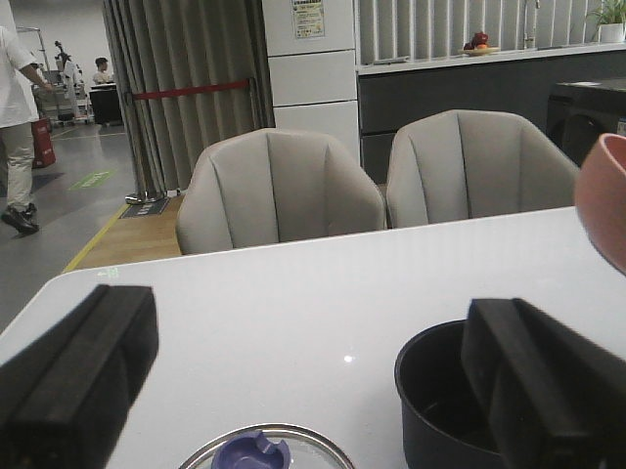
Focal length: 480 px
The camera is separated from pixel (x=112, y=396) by 8.6 cm.
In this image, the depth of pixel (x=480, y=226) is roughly 92.5 cm.
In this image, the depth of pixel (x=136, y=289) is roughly 10.4 cm.
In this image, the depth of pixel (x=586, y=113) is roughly 207.5 cm.
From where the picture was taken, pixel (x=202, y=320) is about 68.7 cm away.
